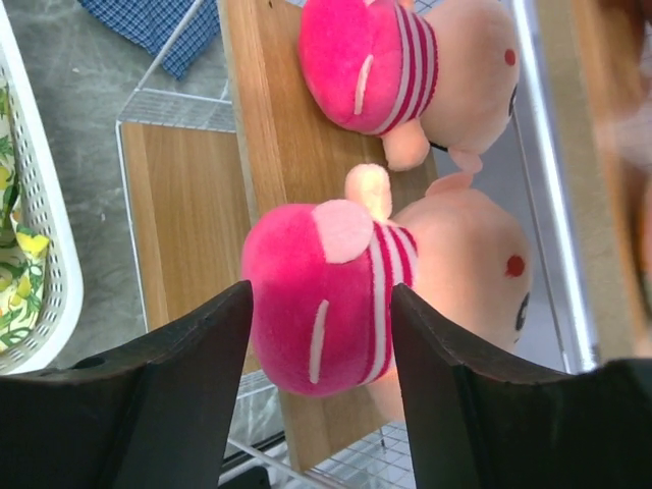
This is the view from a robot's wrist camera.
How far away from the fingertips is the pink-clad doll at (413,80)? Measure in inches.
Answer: ~6.0 in
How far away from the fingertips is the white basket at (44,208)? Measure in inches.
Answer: ~10.8 in
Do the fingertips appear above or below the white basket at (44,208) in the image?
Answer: below
